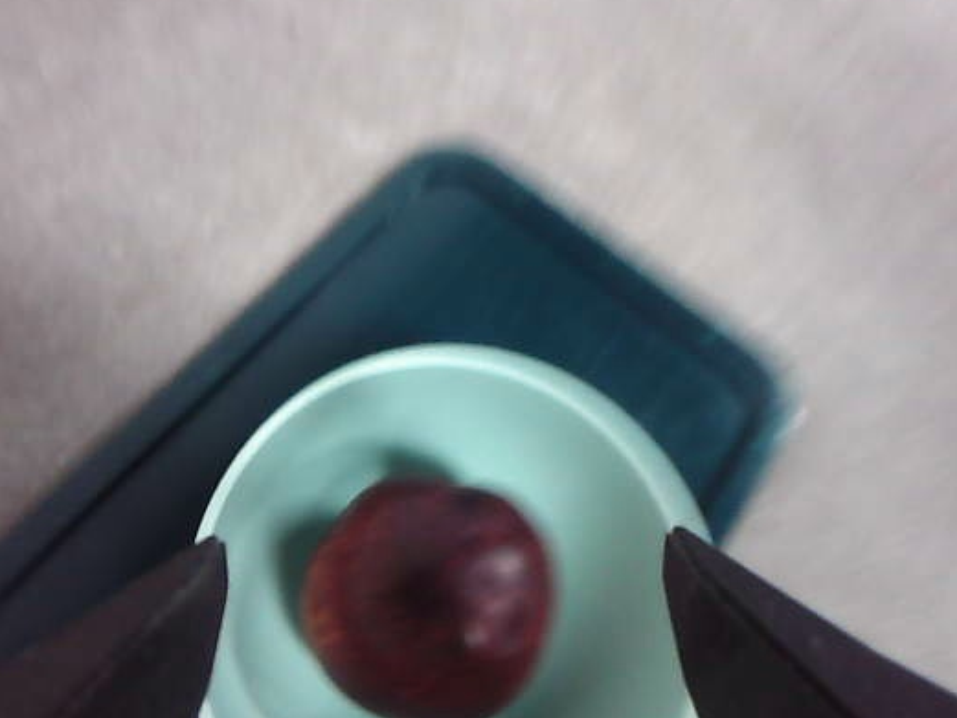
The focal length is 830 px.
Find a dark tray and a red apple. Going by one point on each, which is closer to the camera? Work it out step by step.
Dark tray: at (454, 254), depth: about 29.3 cm
Red apple: at (428, 584), depth: about 19.1 cm
Compare the depths: 19.1 < 29.3
Closer to the camera: red apple
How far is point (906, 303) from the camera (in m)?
0.32
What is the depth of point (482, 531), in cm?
19.9
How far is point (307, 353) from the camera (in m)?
0.27
